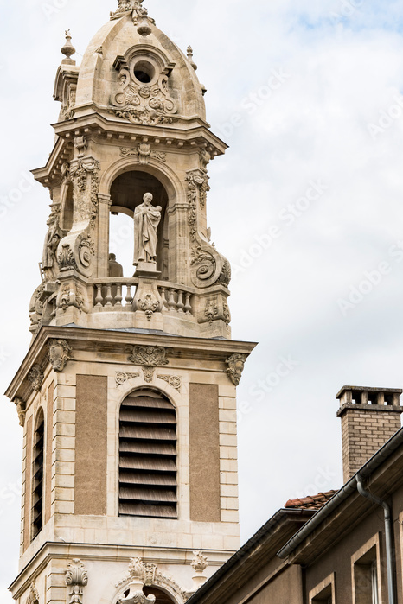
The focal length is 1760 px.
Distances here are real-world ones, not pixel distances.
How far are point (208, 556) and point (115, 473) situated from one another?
3.68m

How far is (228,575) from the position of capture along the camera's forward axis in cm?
3660

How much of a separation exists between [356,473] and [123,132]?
30799mm

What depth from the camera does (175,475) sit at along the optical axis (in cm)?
5270

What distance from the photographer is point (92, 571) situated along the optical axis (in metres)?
50.7

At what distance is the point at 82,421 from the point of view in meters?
52.5

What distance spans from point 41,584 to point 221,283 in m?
11.0

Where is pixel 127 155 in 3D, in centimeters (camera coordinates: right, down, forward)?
(-240, -478, 5703)

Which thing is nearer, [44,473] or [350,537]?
[350,537]

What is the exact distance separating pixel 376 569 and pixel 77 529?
23335mm

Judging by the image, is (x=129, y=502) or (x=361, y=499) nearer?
(x=361, y=499)

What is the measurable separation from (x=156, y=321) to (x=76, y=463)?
513cm

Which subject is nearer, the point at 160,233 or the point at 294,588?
the point at 294,588

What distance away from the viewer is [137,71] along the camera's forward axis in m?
58.6

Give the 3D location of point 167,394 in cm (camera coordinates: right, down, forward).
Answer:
(-103, 280, 5329)

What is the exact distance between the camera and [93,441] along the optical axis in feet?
172

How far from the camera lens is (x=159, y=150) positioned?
2263 inches

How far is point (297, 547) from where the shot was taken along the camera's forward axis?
105ft

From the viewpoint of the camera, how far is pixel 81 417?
52.5m

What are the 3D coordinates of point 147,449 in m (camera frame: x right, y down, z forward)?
(-1.62, 4.42, 52.67)

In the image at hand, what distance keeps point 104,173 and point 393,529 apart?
100 ft
